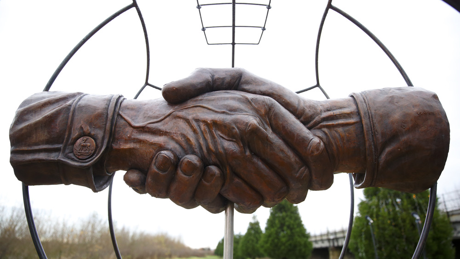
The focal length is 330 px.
Prompt: I want to know how far the bronze handshake sculpture at [232, 139] is from the camera. Roughly is fine. Tell me briefly.
Response: Close to 81 cm.

Prompt: Find the depth of point [392, 153]. Roughly is fine. Tell me briefly.
Response: I'd estimate 82 cm.

Prompt: Checking: how far is point [139, 178] from my camera right now? Roughly is fine. Tell me briefly.
Response: Depth: 83 cm.

Prompt: How far away does point [63, 160] sit from the point where this was shot? Roughly is fine. Tell me briefly.
Response: Point [63, 160] sits about 80 cm away.

